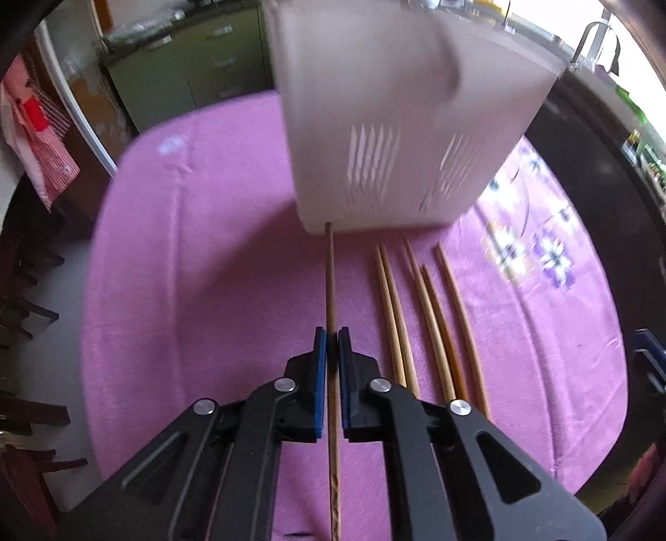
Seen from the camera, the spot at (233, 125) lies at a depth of 9.8 inches.
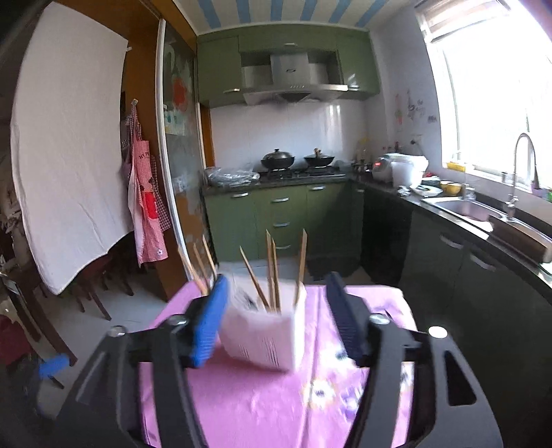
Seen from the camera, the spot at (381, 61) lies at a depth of 55.5 inches.
